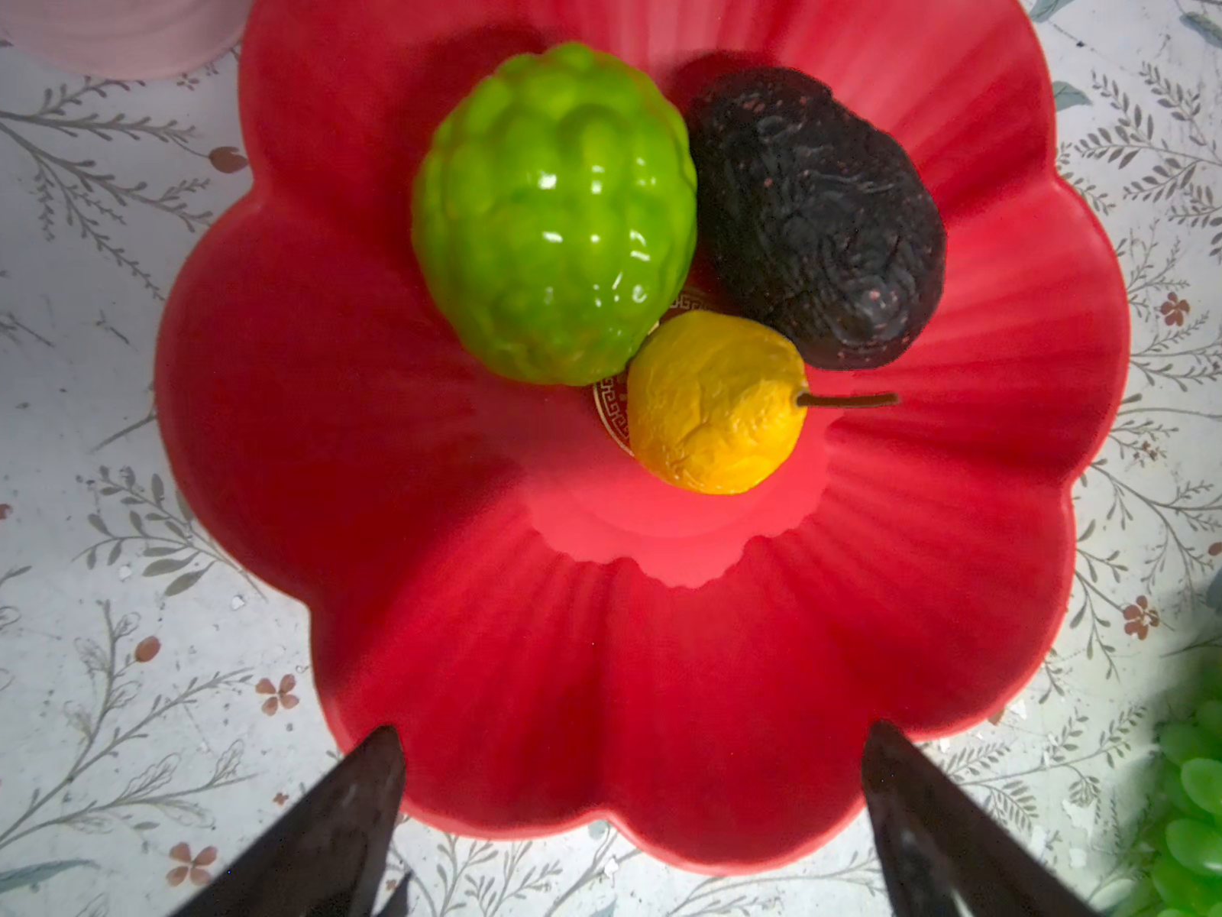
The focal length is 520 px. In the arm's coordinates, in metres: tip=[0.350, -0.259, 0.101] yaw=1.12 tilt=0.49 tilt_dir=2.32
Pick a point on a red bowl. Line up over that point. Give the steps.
Red bowl: pixel (626, 651)
Spot straight below the gripper: (581, 626)
Error right in the image ≈ 0.015 m
Error up in the image ≈ -0.007 m
Image right, in the arm's axes = (cos(yaw), sin(yaw)) = (cos(1.12), sin(1.12)) = (0.436, 0.900)
Image up, in the arm's axes = (-sin(yaw), cos(yaw)) = (-0.900, 0.436)
Move = error right × image right + error up × image up = 0.015 × (0.436, 0.900) + (-0.007) × (-0.900, 0.436) = (0.013, 0.010) m
Goal = tip + move = (0.350, -0.259) + (0.013, 0.010) = (0.363, -0.249) m
Distance to move = √(0.013² + 0.010²) = 0.016 m
Lined up before the move (within 0.02 m)? 0.016 < 0.02, so yes
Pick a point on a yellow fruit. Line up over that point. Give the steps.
Yellow fruit: pixel (718, 377)
Spot straight below the gripper: (581, 626)
Error right in the image ≈ 0.030 m
Error up in the image ≈ 0.070 m
Image right, in the arm's axes = (cos(yaw), sin(yaw)) = (cos(1.12), sin(1.12)) = (0.436, 0.900)
Image up, in the arm's axes = (-sin(yaw), cos(yaw)) = (-0.900, 0.436)
Move = error right × image right + error up × image up = 0.030 × (0.436, 0.900) + 0.070 × (-0.900, 0.436) = (-0.050, 0.058) m
Goal = tip + move = (0.350, -0.259) + (-0.050, 0.058) = (0.300, -0.201) m
Distance to move = √((-0.050)² + 0.058²) = 0.077 m
Lined up before the move (within 0.02 m)? 0.077 ≥ 0.02, so no
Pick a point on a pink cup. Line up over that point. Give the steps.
Pink cup: pixel (122, 40)
Spot straight below the gripper: (581, 626)
Error right in the image ≈ -0.123 m
Error up in the image ≈ 0.155 m
Image right, in the arm's axes = (cos(yaw), sin(yaw)) = (cos(1.12), sin(1.12)) = (0.436, 0.900)
Image up, in the arm's axes = (-sin(yaw), cos(yaw)) = (-0.900, 0.436)
Move = error right × image right + error up × image up = -0.123 × (0.436, 0.900) + 0.155 × (-0.900, 0.436) = (-0.193, -0.043) m
Goal = tip + move = (0.350, -0.259) + (-0.193, -0.043) = (0.157, -0.302) m
Distance to move = √((-0.193)² + (-0.043)²) = 0.198 m
Lined up before the move (within 0.02 m)? 0.198 ≥ 0.02, so no
